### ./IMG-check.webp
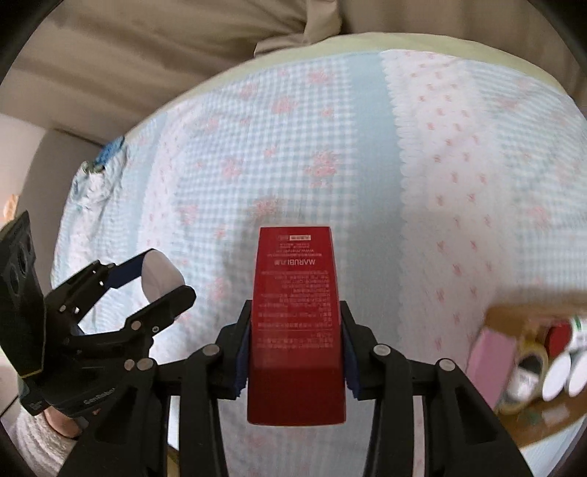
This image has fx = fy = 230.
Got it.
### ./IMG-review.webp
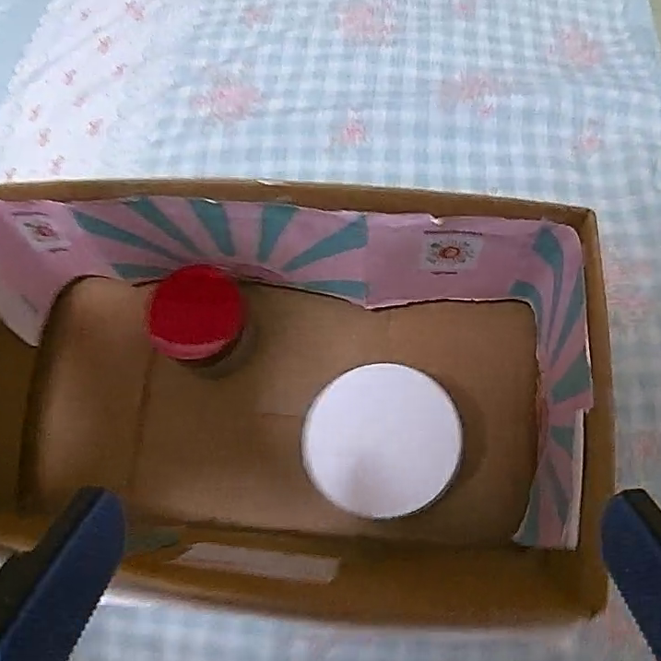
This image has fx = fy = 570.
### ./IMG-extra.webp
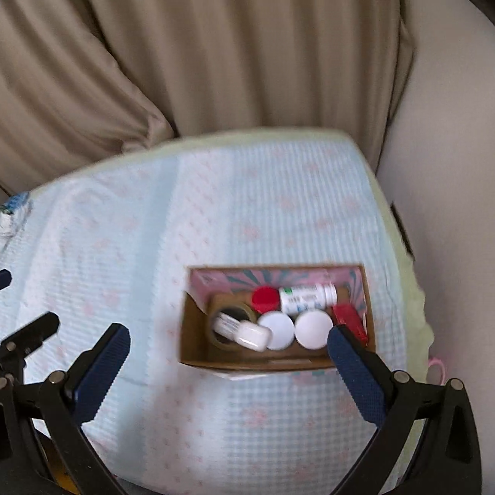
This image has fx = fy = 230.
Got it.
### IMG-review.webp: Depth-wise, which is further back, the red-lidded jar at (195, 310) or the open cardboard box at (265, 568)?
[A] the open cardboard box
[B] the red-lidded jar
[B]

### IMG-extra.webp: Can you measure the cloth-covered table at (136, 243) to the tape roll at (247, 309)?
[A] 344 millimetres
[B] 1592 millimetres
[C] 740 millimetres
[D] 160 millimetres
[A]

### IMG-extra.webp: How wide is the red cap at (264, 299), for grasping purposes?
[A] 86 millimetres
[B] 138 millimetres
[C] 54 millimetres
[C]

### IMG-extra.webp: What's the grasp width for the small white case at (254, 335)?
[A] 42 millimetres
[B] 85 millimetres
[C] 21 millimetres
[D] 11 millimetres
[A]

